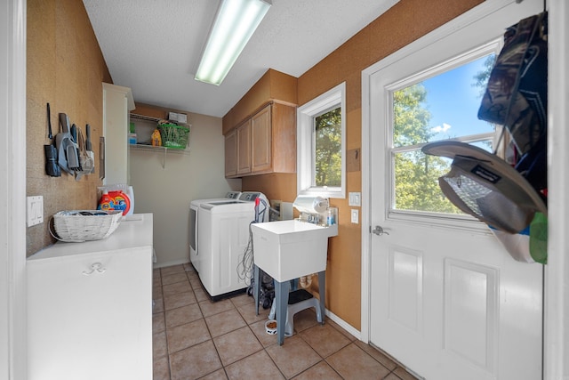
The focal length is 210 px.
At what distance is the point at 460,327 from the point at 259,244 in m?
1.42

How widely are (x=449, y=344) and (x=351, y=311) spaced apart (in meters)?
0.69

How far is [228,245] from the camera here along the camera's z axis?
2.37 m

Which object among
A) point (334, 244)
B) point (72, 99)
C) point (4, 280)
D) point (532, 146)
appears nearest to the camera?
point (532, 146)

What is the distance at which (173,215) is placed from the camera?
10.8ft

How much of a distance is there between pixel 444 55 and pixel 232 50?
59.4 inches

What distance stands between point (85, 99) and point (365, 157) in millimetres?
2053

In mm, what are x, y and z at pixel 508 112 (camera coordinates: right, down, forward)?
(596, -205, 559)

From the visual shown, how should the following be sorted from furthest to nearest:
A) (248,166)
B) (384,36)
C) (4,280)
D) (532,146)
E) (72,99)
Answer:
1. (248,166)
2. (384,36)
3. (72,99)
4. (4,280)
5. (532,146)

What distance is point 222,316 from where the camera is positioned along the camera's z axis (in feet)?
6.60

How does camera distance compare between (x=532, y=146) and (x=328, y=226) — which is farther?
(x=328, y=226)

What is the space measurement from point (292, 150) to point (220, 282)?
1649 millimetres

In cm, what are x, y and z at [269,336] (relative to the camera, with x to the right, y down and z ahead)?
(-12, 120, 173)

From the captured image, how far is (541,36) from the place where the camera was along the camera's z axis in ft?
1.82

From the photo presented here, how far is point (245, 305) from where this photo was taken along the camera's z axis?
7.22 ft

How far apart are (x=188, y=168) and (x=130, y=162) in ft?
2.52

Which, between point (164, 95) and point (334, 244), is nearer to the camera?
point (334, 244)

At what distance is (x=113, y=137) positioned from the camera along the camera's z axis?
2.05 metres

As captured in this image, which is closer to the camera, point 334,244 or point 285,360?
point 285,360

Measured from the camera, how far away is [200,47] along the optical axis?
1.85 m

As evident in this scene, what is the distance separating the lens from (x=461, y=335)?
1144 mm

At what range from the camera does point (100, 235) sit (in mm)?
1041

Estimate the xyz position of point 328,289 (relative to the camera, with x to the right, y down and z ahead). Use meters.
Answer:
(0.42, 0.94, 1.99)
